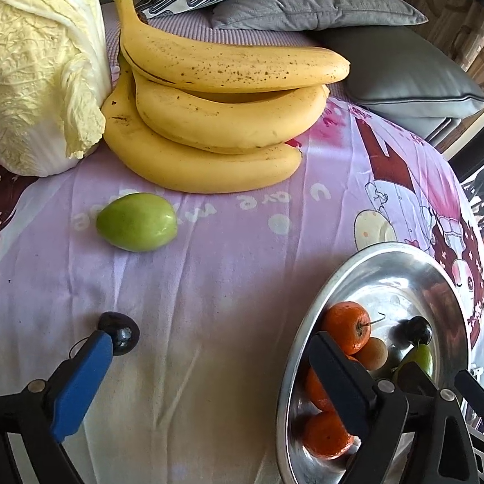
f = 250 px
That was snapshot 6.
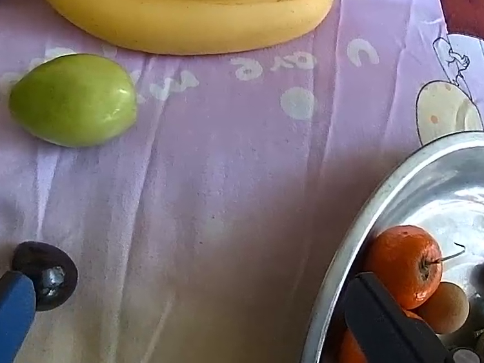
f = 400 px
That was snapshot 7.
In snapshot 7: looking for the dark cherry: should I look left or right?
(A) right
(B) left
B
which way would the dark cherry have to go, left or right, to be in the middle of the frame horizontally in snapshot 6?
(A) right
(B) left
A
